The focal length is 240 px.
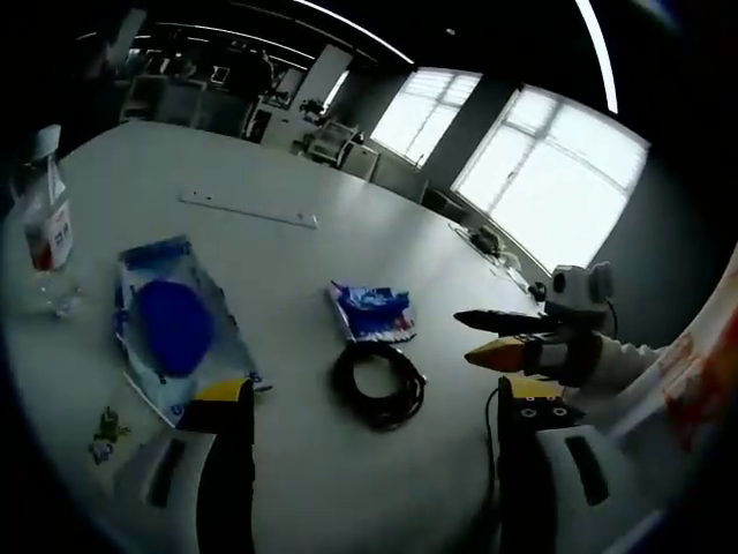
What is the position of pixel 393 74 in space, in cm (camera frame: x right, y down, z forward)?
(35.8, -404.9, 370.6)

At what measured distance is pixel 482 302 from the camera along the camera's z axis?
26.35 inches

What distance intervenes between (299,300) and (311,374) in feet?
0.35

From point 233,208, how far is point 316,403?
363mm

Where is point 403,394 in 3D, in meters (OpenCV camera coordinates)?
(0.031, 0.138, 0.256)

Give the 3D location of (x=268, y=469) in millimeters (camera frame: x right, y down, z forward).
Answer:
(-85, 153, 131)

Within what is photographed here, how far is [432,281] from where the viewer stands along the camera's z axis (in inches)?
23.25

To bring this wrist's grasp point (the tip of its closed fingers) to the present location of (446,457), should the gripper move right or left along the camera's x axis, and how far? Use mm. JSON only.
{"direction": "right", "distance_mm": 84}

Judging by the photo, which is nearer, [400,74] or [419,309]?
[419,309]

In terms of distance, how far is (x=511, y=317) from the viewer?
0.851 ft

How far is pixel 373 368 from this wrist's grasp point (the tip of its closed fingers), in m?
0.17

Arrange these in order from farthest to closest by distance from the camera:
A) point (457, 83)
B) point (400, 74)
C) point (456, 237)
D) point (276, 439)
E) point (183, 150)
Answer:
point (400, 74) > point (457, 83) > point (456, 237) > point (183, 150) > point (276, 439)

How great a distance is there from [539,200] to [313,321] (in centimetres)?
245.8

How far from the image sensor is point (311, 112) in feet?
9.36

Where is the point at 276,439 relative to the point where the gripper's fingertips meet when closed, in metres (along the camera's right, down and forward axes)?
(-0.081, 0.087, 0.033)

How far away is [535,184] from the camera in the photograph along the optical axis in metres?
1.94

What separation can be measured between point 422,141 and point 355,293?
3.50m

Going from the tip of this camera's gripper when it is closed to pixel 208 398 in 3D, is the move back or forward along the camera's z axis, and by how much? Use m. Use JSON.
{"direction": "back", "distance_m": 0.052}

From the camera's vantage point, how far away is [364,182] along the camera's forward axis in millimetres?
1089

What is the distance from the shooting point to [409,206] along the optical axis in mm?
1177

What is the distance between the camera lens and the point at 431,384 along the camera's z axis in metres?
0.31

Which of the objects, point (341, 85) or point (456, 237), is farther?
point (341, 85)

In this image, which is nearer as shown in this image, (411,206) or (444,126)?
(411,206)

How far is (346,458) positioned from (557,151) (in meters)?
2.79

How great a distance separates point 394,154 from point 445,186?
1263 millimetres

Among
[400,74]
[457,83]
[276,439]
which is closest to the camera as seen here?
[276,439]

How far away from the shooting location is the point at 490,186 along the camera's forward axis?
235.3cm
